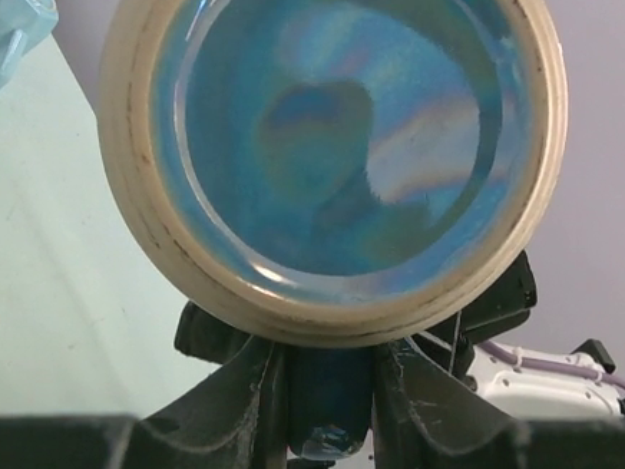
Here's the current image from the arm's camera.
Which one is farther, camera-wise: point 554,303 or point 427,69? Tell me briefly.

point 554,303

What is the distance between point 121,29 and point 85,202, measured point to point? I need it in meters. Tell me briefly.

About 0.618 m apart.

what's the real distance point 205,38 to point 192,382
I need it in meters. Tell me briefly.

Just about 0.638 m.

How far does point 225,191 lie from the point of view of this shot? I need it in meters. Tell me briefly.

Somewhere near 0.103 m.

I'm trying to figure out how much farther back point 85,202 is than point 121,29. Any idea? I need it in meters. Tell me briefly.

0.572 m farther.

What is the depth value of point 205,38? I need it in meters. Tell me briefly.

Roughly 0.101 m.

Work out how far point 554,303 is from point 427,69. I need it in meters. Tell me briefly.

Roughly 0.757 m.

